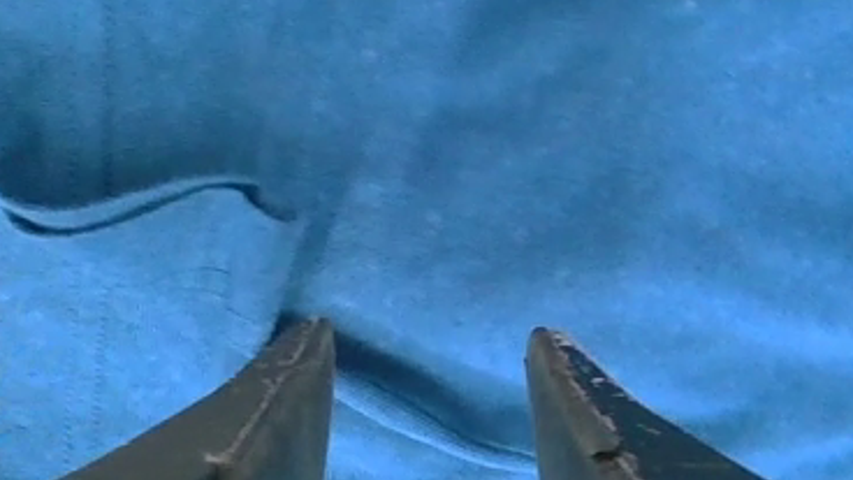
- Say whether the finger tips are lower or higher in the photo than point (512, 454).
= Higher
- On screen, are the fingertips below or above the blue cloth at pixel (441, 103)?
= Below
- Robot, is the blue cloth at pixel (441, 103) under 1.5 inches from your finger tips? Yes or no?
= No
